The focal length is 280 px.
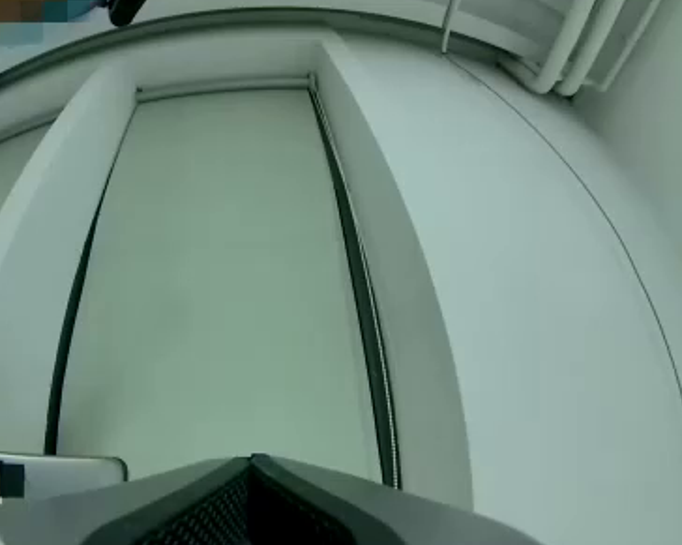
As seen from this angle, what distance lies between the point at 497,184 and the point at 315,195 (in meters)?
0.458

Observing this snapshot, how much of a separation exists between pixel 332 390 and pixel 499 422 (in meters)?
0.320

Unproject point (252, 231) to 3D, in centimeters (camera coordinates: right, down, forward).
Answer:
(-22.4, -11.2, 71.4)

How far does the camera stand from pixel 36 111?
2.498ft

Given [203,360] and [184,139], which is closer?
[203,360]

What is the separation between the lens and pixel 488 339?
1.341 ft

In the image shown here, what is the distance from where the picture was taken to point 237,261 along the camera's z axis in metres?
0.660

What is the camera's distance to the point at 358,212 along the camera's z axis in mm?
775

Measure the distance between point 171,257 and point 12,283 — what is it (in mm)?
371

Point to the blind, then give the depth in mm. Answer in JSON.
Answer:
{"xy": [220, 281], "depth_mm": 621}

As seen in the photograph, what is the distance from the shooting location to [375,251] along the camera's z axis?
680 millimetres

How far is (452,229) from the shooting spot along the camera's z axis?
51.2 centimetres

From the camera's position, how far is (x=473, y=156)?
672 millimetres

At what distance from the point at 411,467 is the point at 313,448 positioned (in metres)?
0.192

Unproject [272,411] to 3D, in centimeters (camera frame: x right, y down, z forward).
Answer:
(-12.6, 27.4, 50.5)

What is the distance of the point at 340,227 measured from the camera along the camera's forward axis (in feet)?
2.561

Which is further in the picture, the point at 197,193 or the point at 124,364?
the point at 197,193
